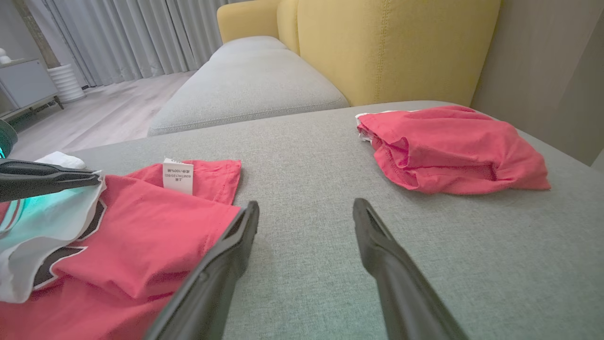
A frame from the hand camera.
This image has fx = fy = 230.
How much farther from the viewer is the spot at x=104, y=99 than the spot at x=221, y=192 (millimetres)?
About 2130 mm
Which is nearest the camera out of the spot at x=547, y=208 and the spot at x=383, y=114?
The spot at x=547, y=208
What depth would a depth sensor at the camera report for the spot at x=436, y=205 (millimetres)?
About 212 mm
